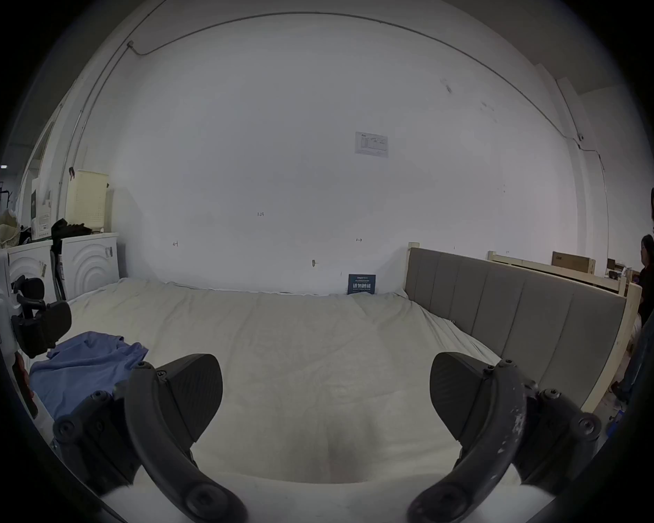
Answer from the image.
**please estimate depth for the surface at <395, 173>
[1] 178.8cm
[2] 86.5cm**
2

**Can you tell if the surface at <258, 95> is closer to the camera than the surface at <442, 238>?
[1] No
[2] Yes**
2

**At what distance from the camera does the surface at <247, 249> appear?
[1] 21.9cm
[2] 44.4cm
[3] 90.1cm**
3

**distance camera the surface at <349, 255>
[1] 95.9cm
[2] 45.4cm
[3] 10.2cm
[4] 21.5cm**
1

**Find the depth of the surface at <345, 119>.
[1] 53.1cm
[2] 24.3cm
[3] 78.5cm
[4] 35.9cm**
3

